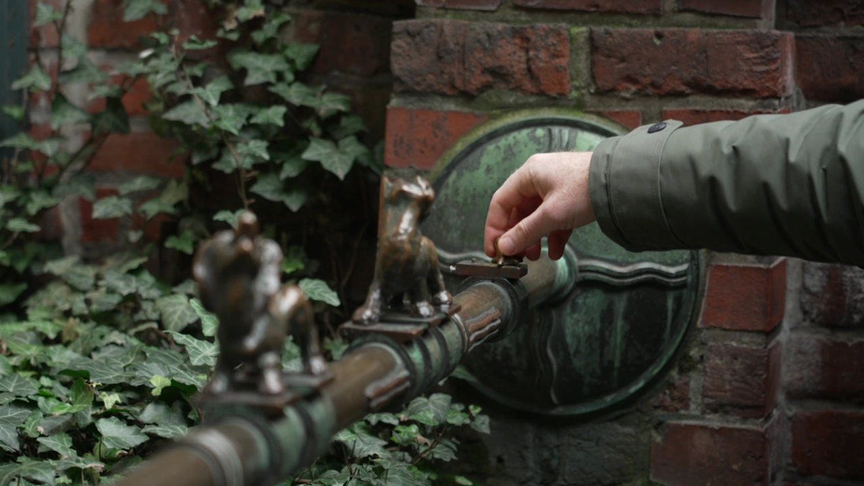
From where the picture was taken, the sculpture base plate at [259, 399] is about 0.81 m away.
From the viewpoint of this photo, the green patina disc is 1.34 m away.
The camera sees the jacket cuff at a depth of 1.14 m.
Between the red brick at [692, 62] and the bronze animal figurine at [253, 310], the one that lies farther from the camera is the red brick.
The camera depth at the spot at [527, 66] is 1.36 m.
